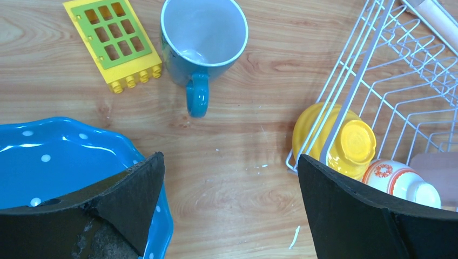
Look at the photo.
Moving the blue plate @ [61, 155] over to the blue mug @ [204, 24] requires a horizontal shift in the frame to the right.
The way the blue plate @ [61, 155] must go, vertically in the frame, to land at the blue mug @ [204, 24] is up.
